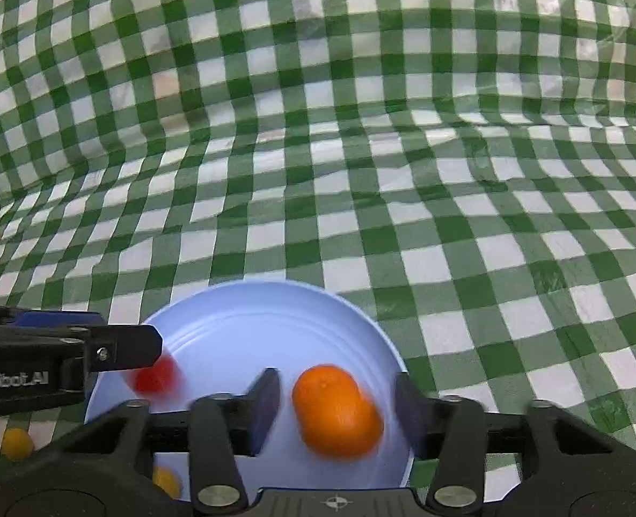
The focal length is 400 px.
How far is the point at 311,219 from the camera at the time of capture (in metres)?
0.34

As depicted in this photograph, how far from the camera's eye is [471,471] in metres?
0.06

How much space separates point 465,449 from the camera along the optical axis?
0.07 m

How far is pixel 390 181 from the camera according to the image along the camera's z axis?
36.8 cm

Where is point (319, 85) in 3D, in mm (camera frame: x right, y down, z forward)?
(0, -209, 453)

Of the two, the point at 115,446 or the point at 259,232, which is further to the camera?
the point at 259,232

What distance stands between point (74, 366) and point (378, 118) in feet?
1.37

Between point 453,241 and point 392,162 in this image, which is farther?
point 392,162

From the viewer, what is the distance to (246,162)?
16.36 inches

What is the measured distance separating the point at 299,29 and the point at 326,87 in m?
0.08

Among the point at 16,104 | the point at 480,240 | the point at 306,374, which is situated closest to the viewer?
the point at 306,374

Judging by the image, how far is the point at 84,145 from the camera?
0.46 m

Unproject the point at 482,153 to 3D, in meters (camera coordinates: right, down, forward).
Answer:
(0.167, -0.109, 0.379)

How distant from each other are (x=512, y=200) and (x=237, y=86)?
1.091 feet

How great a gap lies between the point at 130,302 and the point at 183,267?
54mm

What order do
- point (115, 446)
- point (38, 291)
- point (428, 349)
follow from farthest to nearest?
point (38, 291), point (428, 349), point (115, 446)

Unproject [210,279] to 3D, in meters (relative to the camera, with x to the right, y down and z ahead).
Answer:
(-0.085, 0.016, 0.310)

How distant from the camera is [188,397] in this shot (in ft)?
0.77

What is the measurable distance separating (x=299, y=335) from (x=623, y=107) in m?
0.56

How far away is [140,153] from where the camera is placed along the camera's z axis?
475mm

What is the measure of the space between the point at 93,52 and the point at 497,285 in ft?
1.67

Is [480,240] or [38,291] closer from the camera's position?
[480,240]

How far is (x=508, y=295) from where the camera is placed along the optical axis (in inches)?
10.46
